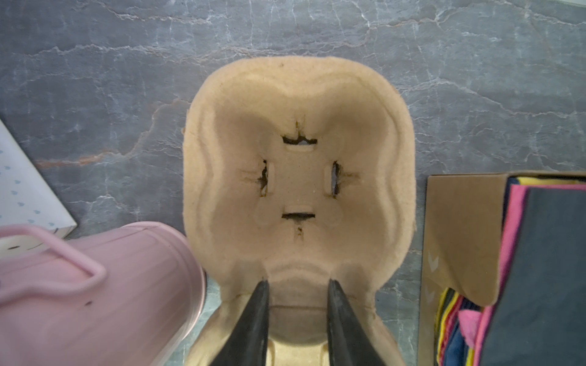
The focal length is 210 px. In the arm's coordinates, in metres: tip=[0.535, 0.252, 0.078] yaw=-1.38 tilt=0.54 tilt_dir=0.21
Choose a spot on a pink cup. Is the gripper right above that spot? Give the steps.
Pink cup: pixel (102, 299)
Going straight down, the gripper lands at: (295, 295)
Offset right in the image ≈ -0.083 m
Offset up in the image ≈ 0.001 m
Image right, in the arm's axes = (cos(yaw), sin(yaw)) = (cos(-1.38), sin(-1.38)) = (0.190, -0.982)
Image up, in the arm's axes = (-sin(yaw), cos(yaw)) = (0.982, 0.190)
Move = offset right · image right + offset up · image up = -0.083 · (0.190, -0.982) + 0.001 · (0.982, 0.190) = (-0.015, 0.082) m
Goal = tip + move = (0.535, 0.252) + (-0.015, 0.082) = (0.520, 0.334) m
Length of the move = √((-0.015)² + 0.082²) = 0.083 m
Lined up (within 0.02 m)? 0.083 ≥ 0.02, so no
